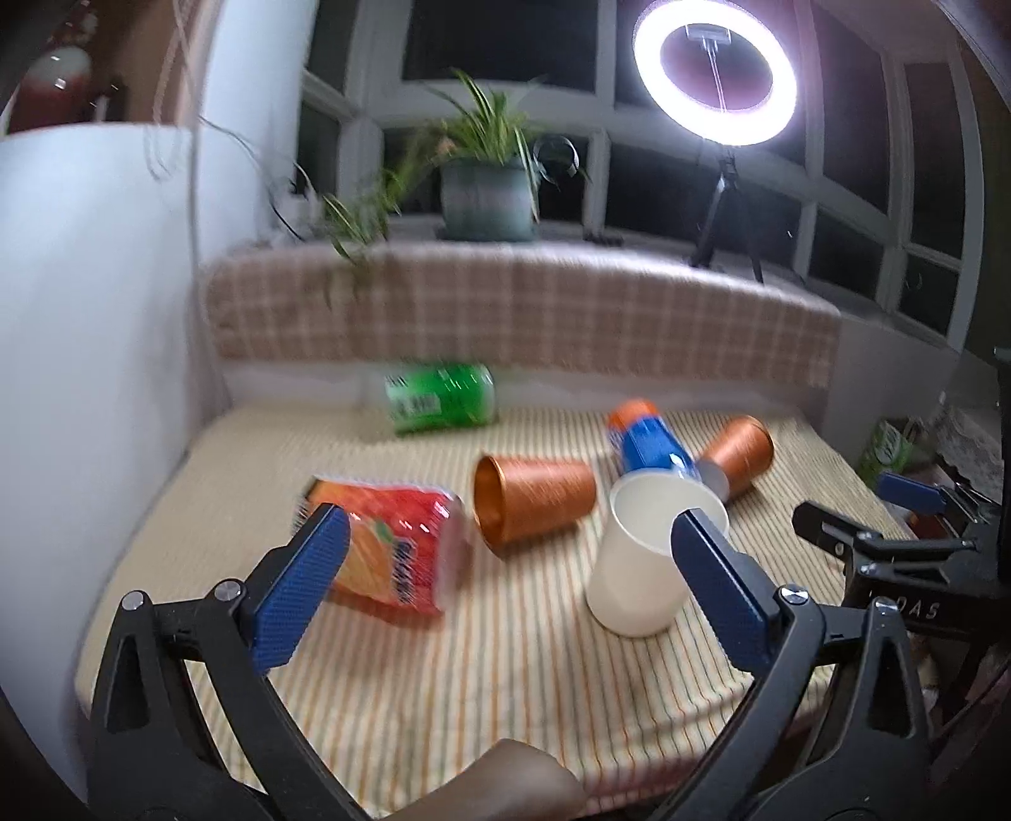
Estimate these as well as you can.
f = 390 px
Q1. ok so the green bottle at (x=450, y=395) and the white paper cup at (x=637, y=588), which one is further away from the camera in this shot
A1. the green bottle

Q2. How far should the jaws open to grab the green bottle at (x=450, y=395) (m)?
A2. 0.069 m

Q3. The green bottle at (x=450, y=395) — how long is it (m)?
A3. 0.115 m

